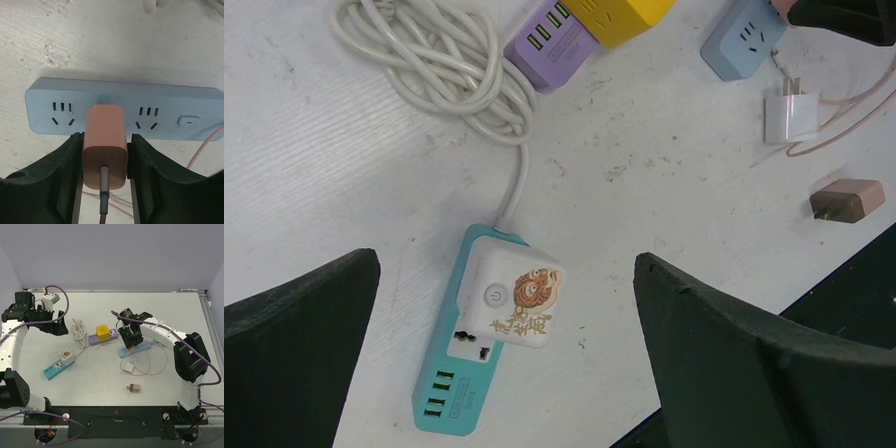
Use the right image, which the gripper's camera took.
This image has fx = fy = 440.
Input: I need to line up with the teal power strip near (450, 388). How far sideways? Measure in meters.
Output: left: 0.05
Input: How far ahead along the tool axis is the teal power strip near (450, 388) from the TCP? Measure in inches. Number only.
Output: 1
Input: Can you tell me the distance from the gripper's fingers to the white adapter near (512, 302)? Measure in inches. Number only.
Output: 5
